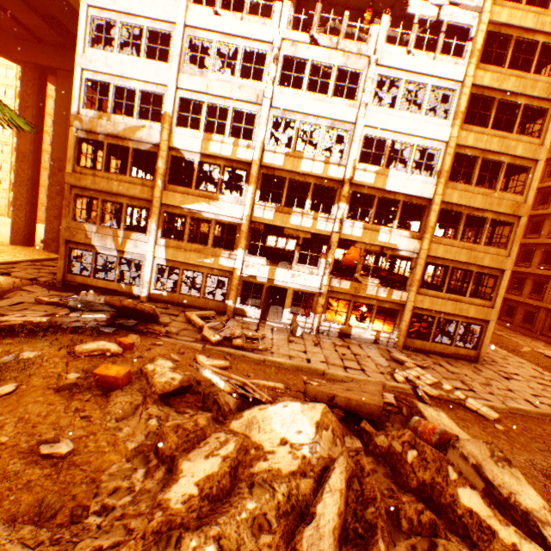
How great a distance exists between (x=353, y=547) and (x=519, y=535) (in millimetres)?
2287

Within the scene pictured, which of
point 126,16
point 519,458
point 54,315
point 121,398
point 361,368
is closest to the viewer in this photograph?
point 121,398

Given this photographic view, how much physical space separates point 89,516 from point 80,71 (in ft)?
62.8

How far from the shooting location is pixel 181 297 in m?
16.0

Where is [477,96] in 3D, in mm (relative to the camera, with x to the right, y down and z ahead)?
(10654, -9428, 14539)

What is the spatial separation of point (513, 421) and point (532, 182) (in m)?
12.5

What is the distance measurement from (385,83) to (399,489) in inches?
758

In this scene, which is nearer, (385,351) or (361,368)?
(361,368)

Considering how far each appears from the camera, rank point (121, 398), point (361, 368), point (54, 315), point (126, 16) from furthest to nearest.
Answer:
point (126, 16), point (361, 368), point (54, 315), point (121, 398)

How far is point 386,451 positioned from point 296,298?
1909cm

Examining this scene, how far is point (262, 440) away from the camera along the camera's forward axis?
460cm

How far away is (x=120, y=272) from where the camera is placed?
1592cm

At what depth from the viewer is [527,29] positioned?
45.9 ft

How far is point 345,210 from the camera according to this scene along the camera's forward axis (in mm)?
15297

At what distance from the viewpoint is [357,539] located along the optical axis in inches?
135

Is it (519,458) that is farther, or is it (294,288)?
(294,288)

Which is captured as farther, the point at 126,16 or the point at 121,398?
the point at 126,16

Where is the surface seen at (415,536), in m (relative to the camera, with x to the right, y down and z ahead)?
(1.78, 3.32, 3.50)

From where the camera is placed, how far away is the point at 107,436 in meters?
4.93

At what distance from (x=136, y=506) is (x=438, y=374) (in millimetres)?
13867

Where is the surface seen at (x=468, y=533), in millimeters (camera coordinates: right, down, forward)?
(2592, 3459, 3695)

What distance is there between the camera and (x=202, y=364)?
6.71m

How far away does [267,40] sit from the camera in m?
14.1
